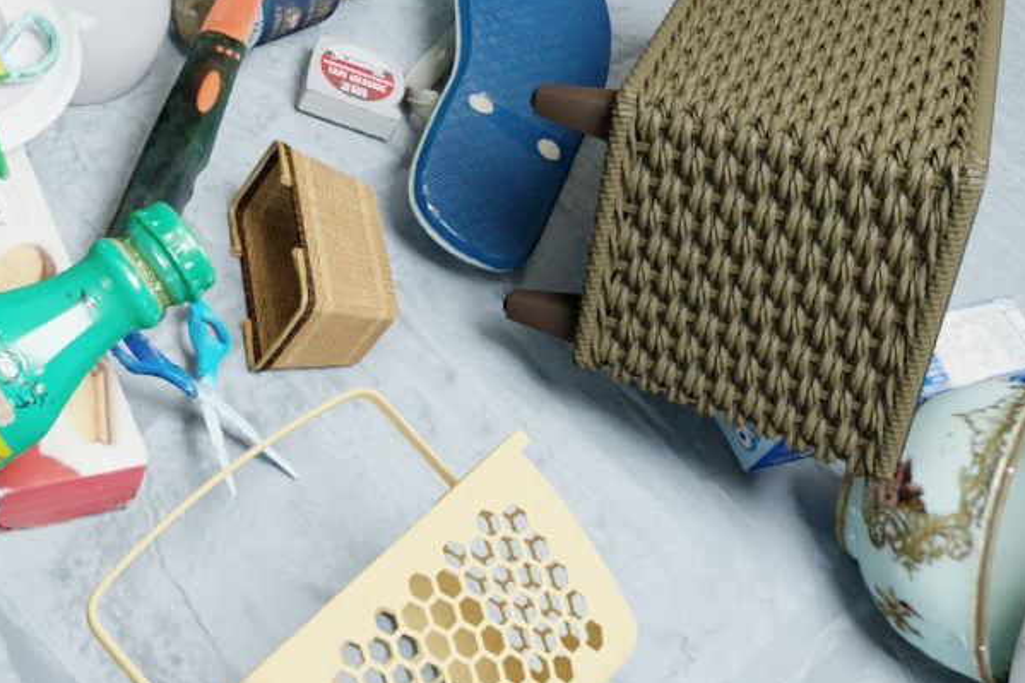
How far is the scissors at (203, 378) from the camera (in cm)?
74.0
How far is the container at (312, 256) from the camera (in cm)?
81.2
